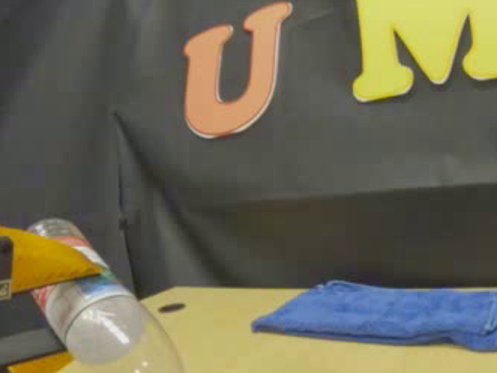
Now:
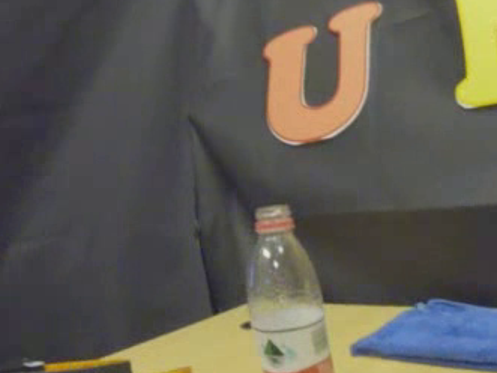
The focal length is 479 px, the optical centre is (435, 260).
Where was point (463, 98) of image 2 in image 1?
[359, 92]
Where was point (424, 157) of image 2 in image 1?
[323, 148]
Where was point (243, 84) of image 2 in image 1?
[165, 81]
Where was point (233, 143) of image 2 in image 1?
[154, 137]
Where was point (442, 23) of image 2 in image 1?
[343, 21]
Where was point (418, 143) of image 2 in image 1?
[318, 135]
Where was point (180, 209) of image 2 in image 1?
[107, 202]
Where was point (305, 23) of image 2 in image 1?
[223, 22]
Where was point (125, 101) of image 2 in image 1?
[56, 99]
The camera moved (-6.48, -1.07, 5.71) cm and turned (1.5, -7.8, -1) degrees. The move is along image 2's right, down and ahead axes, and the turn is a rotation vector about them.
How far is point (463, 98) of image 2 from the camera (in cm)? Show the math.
Match in image 1: (359, 92)
Lens distortion: too large to triangulate
Estimated depth ≈ 73.5 cm
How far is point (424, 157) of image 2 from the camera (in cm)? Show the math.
Match in image 1: (323, 148)
Lens distortion: too large to triangulate
Estimated depth ≈ 78.4 cm
